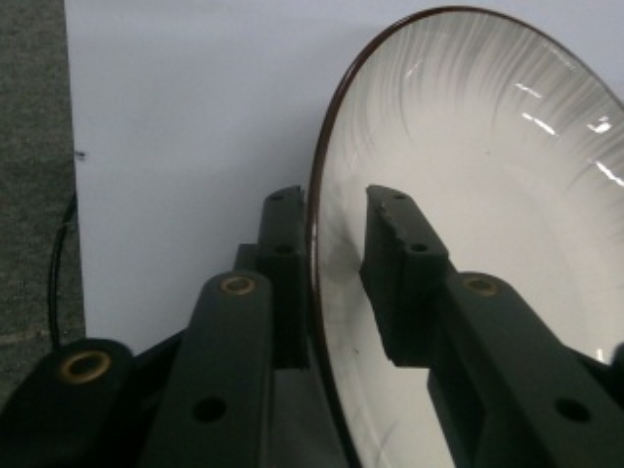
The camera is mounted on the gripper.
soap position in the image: No soap in this image.
